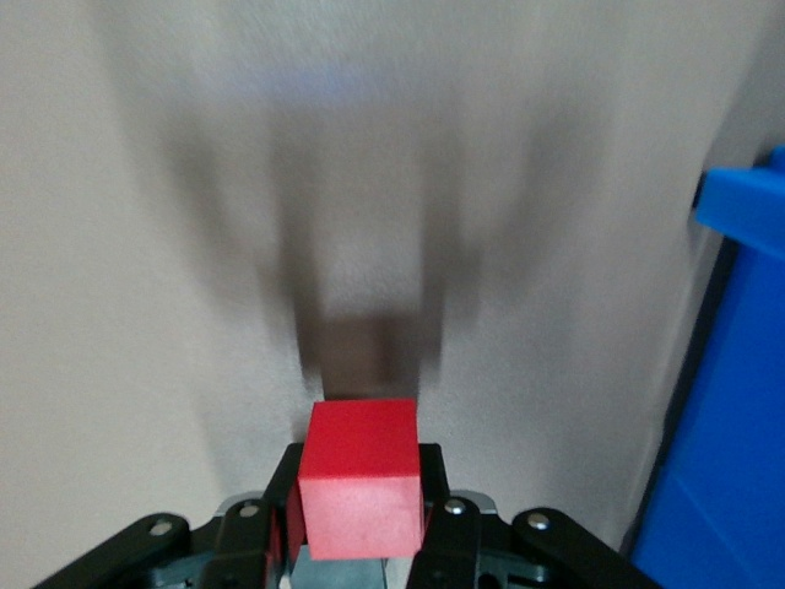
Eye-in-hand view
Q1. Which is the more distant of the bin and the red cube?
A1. It would be the bin.

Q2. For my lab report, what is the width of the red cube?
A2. I'd put it at 3.4 centimeters.

